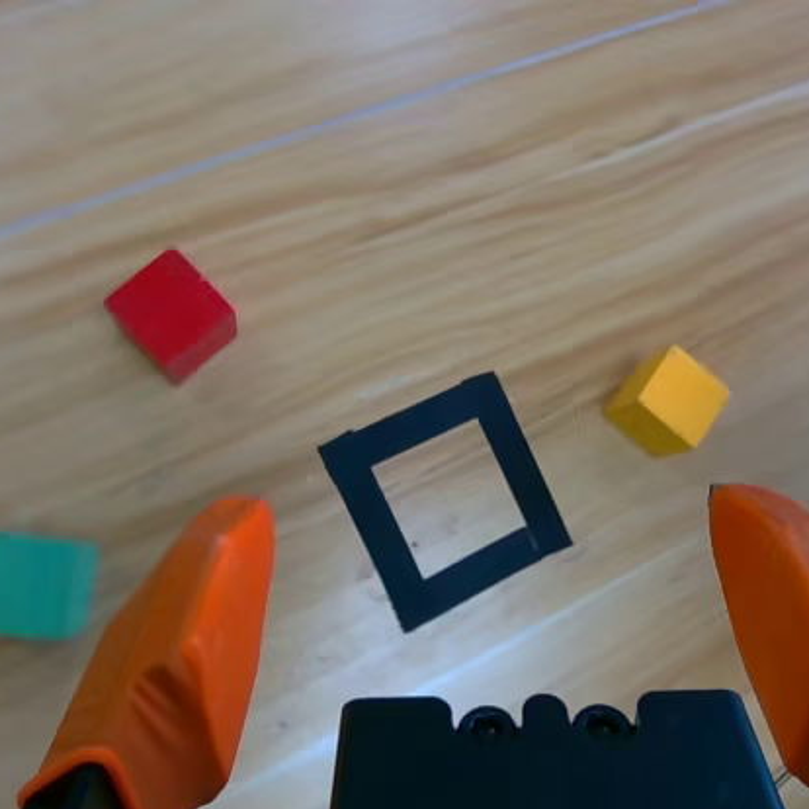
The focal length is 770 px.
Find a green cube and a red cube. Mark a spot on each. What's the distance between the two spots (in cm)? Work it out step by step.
Green cube: pixel (32, 585), depth: about 31.1 cm
Red cube: pixel (167, 307), depth: about 33.6 cm
Gap in the image plane: about 12.7 cm
Depth gap = 33.6 - 31.1 = 2.5 cm
Distance = sqrt(gap in the image plane^2 + depth gap^2) = sqrt(12.7^2 + 2.5^2) = 12.9 cm
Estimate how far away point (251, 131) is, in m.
0.392
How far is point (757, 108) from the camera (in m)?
0.466
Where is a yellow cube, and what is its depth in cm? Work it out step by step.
Location: (667, 409)
Edges: (638, 443), (700, 365)
Apparent size = sqrt((700 - 638)^2 + (443 - 365)^2) = 100 px
Actual size: about 5.2 cm
Depth = focal length * actual size / apparent size = 770 * 5.2 / 100 = 40.0 cm
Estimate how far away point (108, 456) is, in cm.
36.0
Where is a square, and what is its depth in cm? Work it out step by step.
Location: (419, 596)
Edges: (406, 411), (490, 587)
Apparent size = sqrt((490 - 406)^2 + (587 - 411)^2) = 195 px
Actual size: about 10.0 cm
Depth = focal length * actual size / apparent size = 770 * 10.0 / 195 = 39.5 cm
